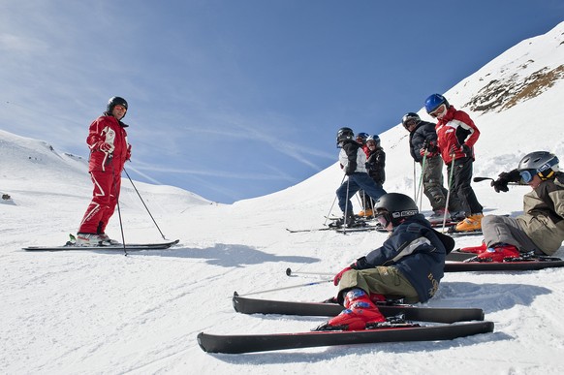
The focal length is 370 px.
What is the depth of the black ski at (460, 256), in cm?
474.2
